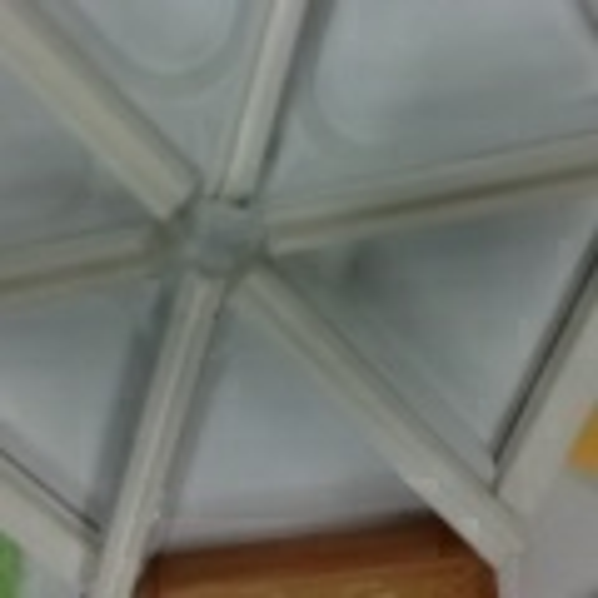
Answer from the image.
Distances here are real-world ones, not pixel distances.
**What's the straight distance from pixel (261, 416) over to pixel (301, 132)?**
They're about 64 millimetres apart.

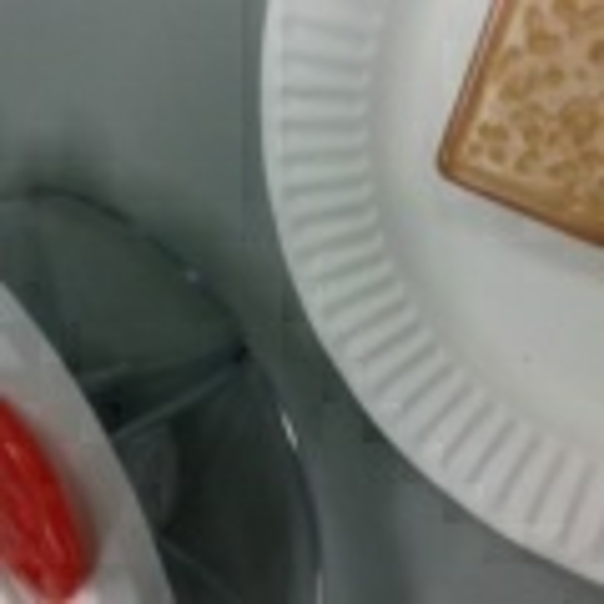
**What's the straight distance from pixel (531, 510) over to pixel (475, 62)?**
They're about 115 millimetres apart.

